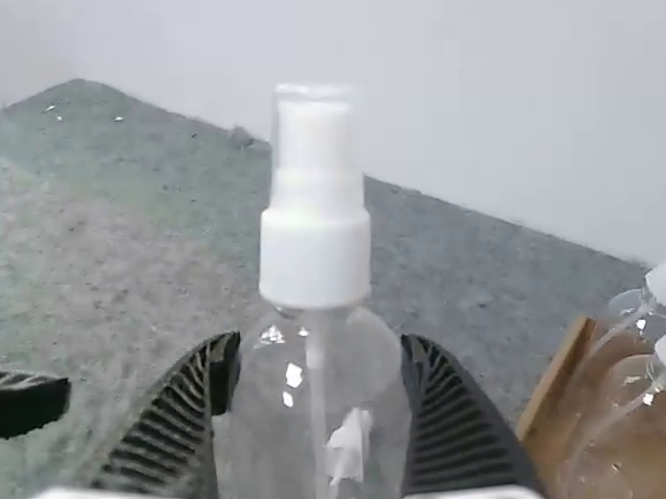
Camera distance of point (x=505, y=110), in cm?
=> Close to 40.7cm.
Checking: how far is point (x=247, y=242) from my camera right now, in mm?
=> Point (x=247, y=242) sits about 406mm away.
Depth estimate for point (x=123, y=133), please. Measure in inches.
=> Estimated at 20.2in.
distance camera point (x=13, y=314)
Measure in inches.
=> That's 13.7in.
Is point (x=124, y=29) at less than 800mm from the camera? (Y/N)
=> Y
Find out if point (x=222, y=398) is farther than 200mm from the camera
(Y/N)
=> N
